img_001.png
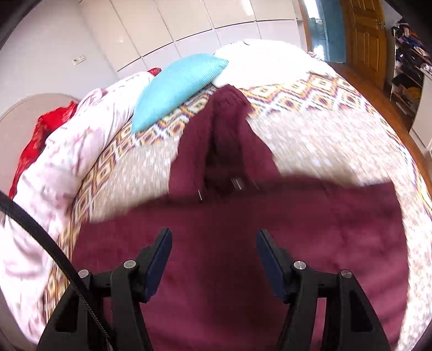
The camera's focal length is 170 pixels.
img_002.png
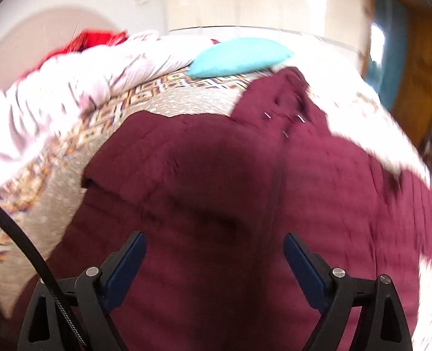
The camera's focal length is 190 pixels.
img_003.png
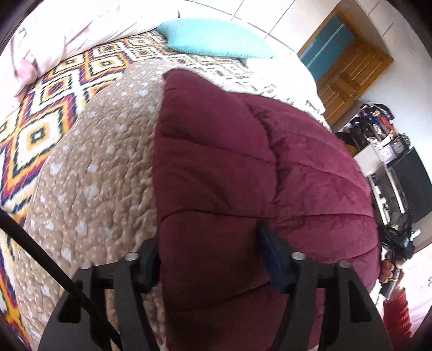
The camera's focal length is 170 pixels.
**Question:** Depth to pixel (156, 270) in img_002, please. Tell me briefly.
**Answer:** About 16.0 cm.

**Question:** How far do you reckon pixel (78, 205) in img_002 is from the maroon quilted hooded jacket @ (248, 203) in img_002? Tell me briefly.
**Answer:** ~25.4 cm

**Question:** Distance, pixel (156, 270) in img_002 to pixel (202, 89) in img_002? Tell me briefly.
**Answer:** 53.5 cm or so.

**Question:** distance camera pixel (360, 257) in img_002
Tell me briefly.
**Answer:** Close to 14.6 cm.

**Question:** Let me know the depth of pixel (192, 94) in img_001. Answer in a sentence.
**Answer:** Pixel (192, 94) in img_001 sits about 59.3 cm away.

